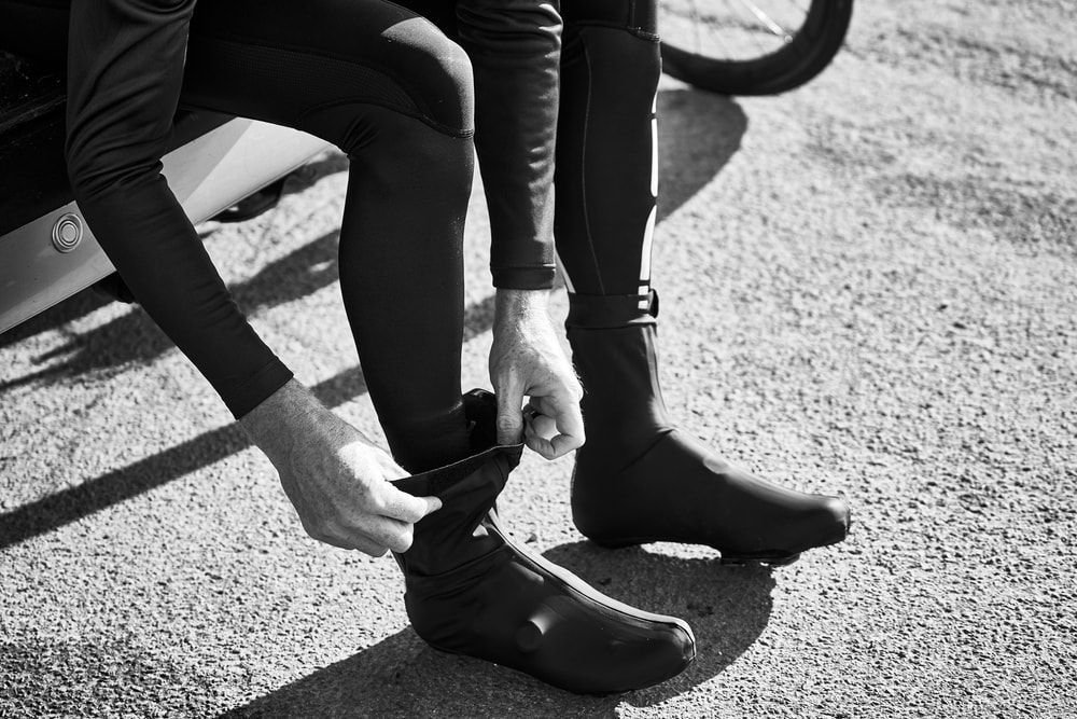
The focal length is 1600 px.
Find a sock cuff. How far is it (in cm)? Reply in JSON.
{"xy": [611, 310], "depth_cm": 161.4}
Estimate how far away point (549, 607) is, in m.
1.51
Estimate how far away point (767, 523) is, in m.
1.61
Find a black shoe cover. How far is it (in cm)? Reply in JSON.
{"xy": [521, 591], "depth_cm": 151.3}
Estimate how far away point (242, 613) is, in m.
1.62
